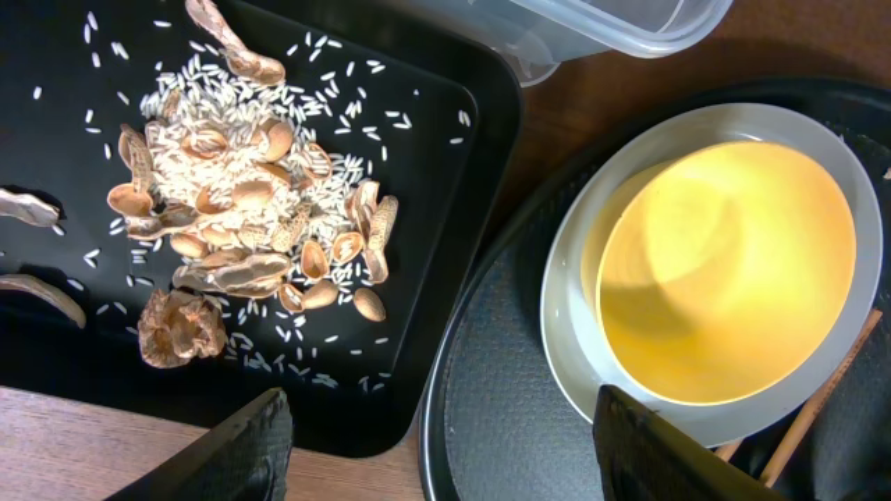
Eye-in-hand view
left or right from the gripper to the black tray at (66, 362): left
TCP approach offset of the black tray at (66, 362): 3 inches
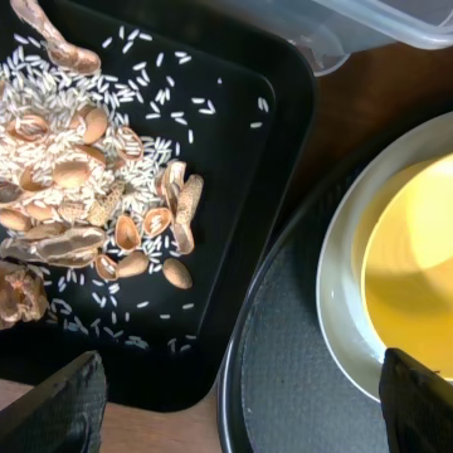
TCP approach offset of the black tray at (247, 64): 6 inches
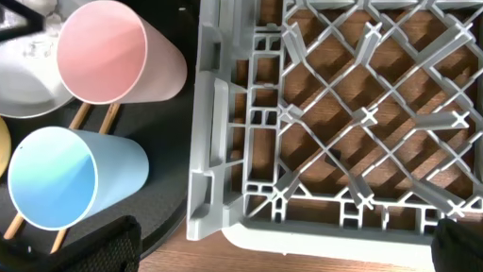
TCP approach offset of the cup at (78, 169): 6 inches
